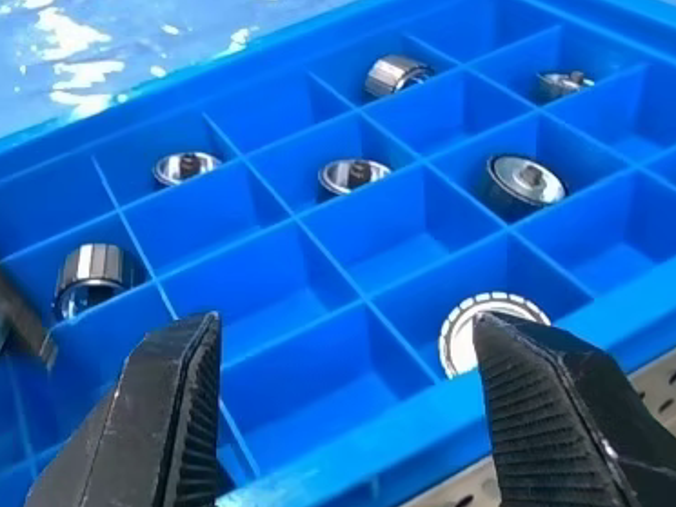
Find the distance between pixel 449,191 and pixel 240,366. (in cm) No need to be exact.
10 cm.
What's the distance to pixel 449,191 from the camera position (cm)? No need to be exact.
26 cm.
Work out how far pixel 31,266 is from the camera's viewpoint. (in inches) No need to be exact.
10 in.
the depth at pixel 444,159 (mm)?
273 mm.
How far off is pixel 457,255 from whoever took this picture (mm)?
230 mm.
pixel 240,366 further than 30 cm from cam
No.
